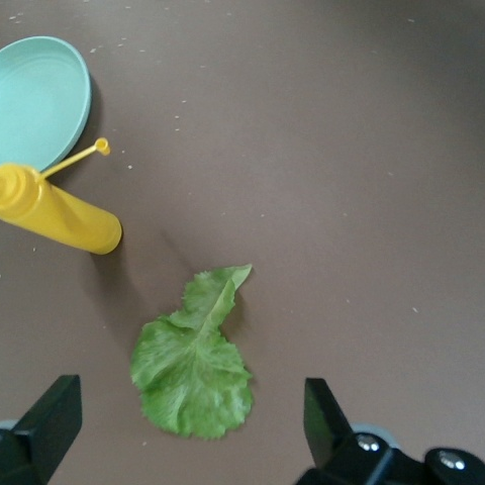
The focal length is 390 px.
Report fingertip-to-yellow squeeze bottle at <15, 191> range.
23.0 centimeters.
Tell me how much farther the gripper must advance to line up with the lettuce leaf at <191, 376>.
18.8 centimeters.
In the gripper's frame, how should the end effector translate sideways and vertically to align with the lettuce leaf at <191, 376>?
1.5 centimeters to the left; 8.4 centimeters down.
